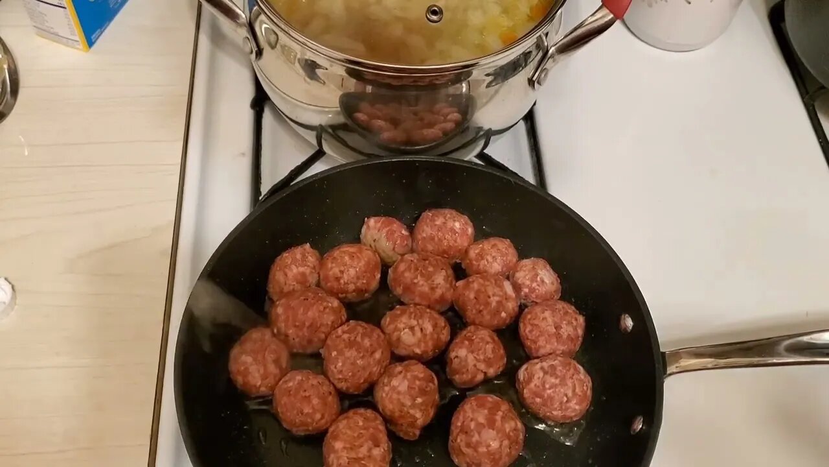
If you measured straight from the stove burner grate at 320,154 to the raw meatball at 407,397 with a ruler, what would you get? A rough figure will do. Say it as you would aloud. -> nineteen centimetres
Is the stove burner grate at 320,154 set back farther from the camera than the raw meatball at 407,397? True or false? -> true
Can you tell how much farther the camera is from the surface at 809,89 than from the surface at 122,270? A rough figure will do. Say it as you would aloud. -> twelve centimetres
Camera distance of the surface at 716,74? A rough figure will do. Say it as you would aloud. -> seventy-seven centimetres
